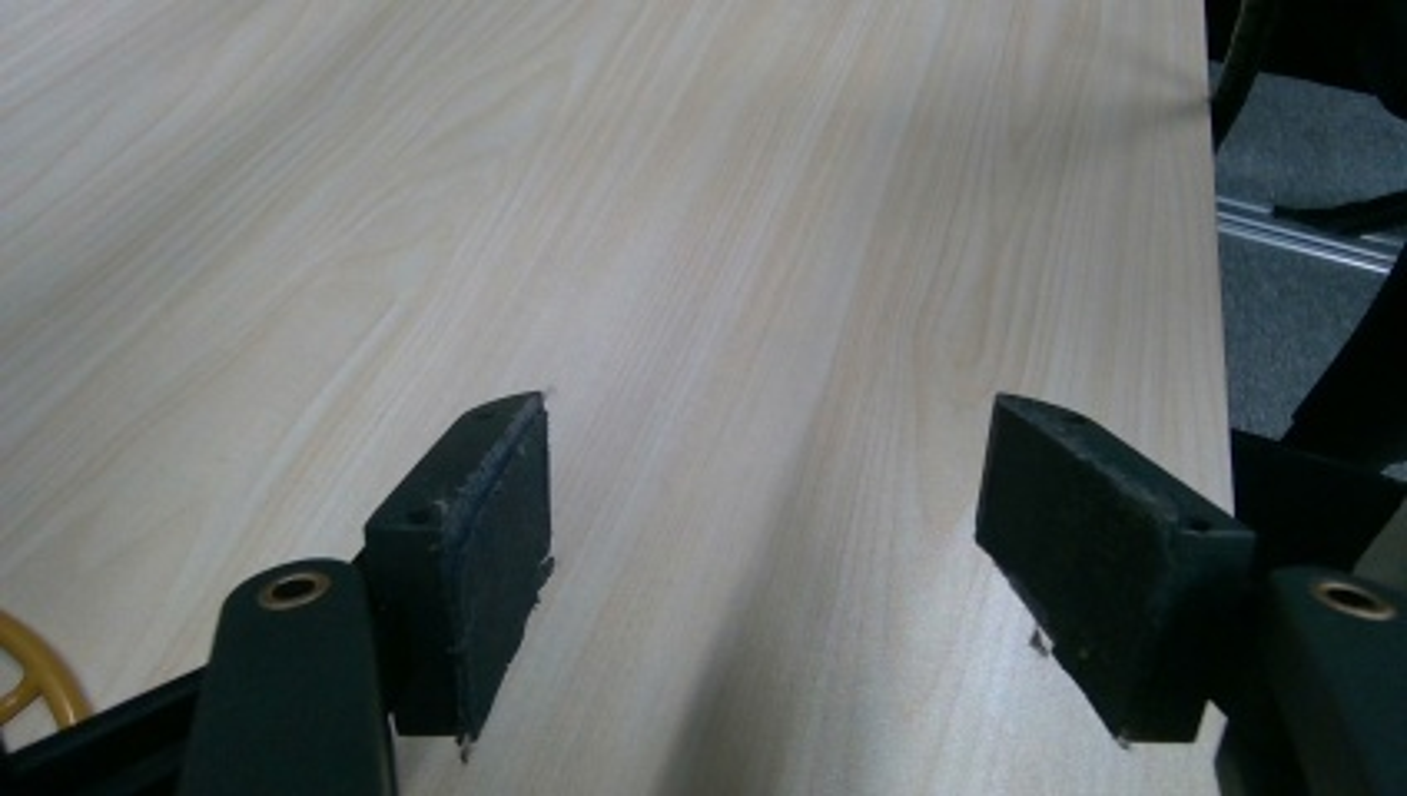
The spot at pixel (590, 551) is 0.0 inches above the table.
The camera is 6.3 inches above the table.
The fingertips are 2.4 inches off the table.
